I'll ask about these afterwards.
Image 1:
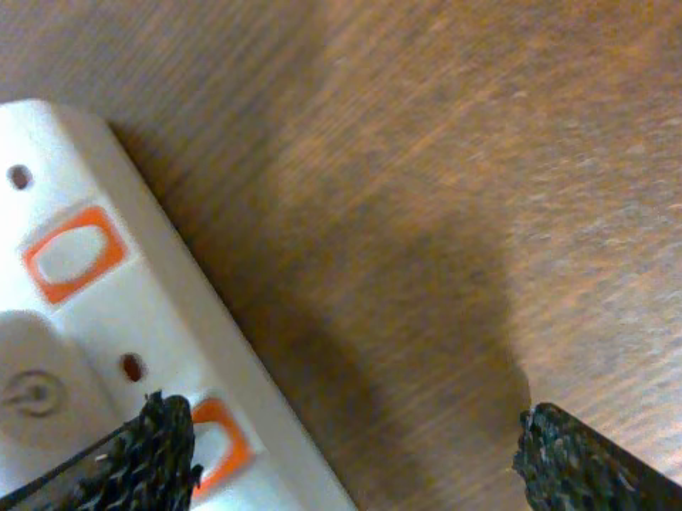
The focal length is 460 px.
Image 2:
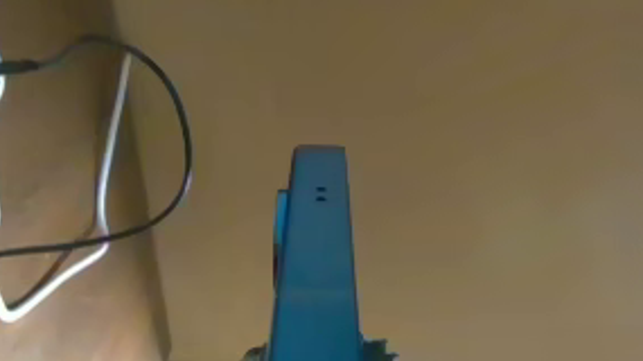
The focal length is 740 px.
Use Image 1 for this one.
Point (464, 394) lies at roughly 10.8 centimetres from the camera.
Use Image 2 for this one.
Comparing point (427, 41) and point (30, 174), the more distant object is point (427, 41).
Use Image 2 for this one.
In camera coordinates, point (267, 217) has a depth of 94.5 centimetres.
